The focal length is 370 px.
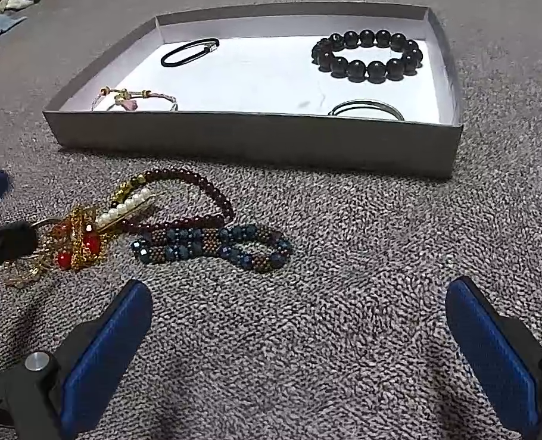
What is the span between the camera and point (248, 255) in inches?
6.70

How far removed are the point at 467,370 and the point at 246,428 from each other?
0.292 ft

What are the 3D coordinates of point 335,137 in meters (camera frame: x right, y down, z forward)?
(0.034, -0.043, 0.186)

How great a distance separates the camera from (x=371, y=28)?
300 millimetres

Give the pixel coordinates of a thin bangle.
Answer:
(367,105)

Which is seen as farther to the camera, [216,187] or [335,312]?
[216,187]

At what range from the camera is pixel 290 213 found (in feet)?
0.61

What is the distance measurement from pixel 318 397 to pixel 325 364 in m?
0.01

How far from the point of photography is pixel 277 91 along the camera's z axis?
0.872 feet

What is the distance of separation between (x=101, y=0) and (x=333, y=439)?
32.89 inches

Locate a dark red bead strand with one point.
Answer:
(193, 197)

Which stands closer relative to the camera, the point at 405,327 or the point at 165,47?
the point at 405,327

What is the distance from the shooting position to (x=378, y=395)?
0.13m

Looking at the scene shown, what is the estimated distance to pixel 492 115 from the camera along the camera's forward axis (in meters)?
0.21

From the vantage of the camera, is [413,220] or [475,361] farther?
[413,220]

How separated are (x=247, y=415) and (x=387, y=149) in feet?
0.47

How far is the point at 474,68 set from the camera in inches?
9.90

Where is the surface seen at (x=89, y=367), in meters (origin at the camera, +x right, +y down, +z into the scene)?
(-0.042, 0.035, 0.073)

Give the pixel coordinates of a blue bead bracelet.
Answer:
[215, 247]

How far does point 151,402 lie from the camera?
0.444 ft

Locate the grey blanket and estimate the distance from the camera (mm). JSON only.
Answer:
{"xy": [419, 239], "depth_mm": 161}

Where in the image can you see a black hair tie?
(189, 52)

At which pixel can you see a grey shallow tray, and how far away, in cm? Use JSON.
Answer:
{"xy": [252, 141], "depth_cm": 20.4}
